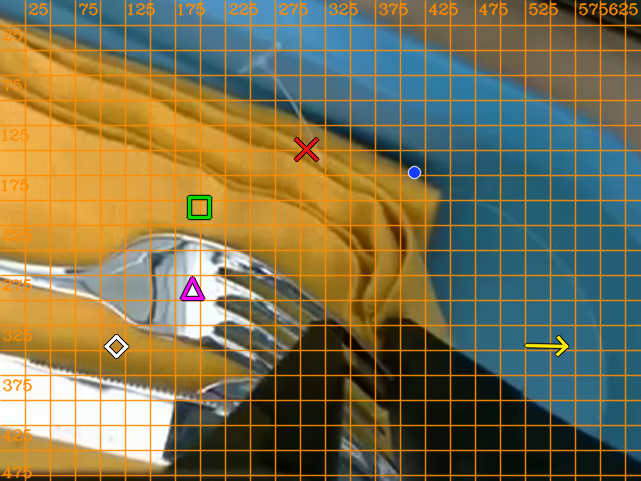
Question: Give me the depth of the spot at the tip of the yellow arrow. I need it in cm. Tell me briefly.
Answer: Roughly 12.2 cm.

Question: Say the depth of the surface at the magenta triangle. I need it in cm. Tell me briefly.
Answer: Roughly 11.7 cm.

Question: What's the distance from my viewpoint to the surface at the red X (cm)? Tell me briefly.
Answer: Maybe 11.0 cm.

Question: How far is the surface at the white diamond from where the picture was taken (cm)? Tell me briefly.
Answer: About 12.3 cm.

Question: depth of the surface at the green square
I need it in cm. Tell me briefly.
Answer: About 11.4 cm from the camera.

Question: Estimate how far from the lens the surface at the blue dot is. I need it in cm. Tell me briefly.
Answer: Somewhere near 11.3 cm.

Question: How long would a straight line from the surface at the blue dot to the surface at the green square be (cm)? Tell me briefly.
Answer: Roughly 4.0 cm.

